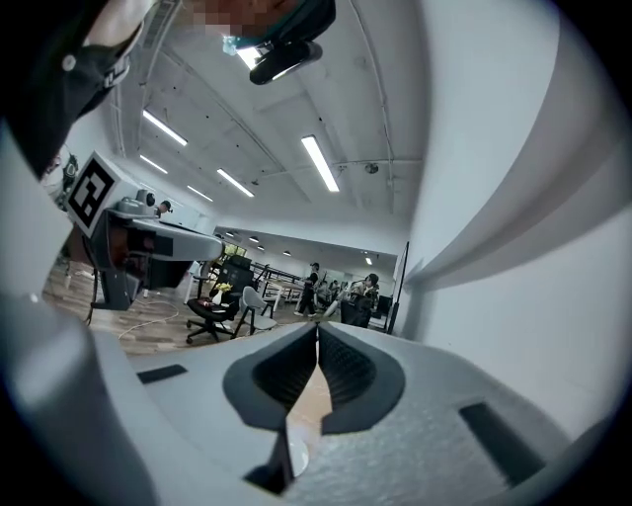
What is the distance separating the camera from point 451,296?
0.736 meters

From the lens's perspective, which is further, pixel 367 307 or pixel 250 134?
pixel 250 134

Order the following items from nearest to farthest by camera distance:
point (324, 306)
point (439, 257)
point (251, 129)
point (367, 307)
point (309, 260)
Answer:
point (439, 257) < point (367, 307) < point (251, 129) < point (324, 306) < point (309, 260)

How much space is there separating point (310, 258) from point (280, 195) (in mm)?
2605

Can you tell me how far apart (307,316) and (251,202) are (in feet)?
16.520

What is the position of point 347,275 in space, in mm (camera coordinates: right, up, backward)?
(1113, -990, -5548)

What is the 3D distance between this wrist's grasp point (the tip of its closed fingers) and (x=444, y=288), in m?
1.247

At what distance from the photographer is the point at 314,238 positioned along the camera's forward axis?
13.310 ft

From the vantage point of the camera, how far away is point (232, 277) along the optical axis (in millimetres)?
1913

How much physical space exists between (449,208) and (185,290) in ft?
14.157

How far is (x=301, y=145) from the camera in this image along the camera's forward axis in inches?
99.27

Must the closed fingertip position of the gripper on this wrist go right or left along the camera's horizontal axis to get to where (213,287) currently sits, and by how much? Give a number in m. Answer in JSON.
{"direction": "left", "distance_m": 1.420}

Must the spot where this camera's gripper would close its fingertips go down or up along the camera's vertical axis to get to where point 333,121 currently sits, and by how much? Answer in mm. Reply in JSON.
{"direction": "up", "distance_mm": 1847}

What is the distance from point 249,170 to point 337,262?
4.379 meters

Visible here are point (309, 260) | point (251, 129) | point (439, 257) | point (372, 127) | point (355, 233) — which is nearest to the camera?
point (439, 257)

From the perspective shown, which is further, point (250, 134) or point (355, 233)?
point (355, 233)

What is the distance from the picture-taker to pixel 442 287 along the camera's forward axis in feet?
3.029

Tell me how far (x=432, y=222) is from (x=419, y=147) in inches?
50.43

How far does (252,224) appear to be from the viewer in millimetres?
5430

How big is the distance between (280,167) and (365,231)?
2.586 m

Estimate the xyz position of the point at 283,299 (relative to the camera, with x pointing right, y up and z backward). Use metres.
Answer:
(-1.202, -1.798, -5.049)

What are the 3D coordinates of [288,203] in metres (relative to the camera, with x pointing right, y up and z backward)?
(-0.986, 1.571, -4.889)

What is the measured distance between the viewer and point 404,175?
204.4cm

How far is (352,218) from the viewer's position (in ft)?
12.316

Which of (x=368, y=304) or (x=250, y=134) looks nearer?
(x=368, y=304)

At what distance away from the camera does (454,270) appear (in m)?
0.767

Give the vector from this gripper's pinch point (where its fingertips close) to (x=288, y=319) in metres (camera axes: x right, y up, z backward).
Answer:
(-0.726, -1.730, -3.413)
